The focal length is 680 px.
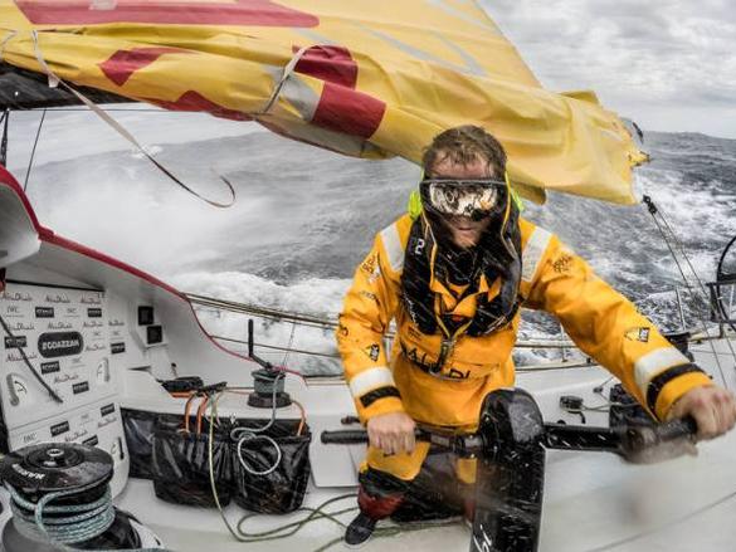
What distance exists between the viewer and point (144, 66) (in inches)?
81.7

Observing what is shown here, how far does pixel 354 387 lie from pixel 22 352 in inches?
52.5

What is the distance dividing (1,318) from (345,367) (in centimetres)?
126

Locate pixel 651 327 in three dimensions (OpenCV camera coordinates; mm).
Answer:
(622, 113, 1511)

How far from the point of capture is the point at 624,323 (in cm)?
157

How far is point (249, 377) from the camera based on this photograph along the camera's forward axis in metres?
3.60

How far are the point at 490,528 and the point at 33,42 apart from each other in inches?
79.4

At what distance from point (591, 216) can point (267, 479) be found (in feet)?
23.8

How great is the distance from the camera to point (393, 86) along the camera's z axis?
7.34ft

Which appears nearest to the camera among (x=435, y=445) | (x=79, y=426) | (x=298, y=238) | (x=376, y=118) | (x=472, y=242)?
(x=435, y=445)

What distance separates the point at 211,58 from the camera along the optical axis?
208 cm

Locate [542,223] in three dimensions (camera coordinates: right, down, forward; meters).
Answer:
(2.03, -0.61, 7.95)

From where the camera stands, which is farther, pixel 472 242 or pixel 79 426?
pixel 79 426

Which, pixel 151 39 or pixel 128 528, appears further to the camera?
pixel 151 39

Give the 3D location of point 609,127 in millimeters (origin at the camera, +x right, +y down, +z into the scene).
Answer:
(942, -579, 2679)

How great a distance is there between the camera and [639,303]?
22.7ft

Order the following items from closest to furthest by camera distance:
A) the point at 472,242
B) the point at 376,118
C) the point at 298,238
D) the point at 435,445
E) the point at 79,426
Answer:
the point at 435,445
the point at 472,242
the point at 376,118
the point at 79,426
the point at 298,238

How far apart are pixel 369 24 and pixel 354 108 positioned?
656 mm

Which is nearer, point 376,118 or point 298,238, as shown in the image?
point 376,118

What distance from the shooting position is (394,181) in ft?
32.5

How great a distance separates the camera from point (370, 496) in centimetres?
222

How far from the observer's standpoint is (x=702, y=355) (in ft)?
13.0

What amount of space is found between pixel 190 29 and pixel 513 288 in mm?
1381
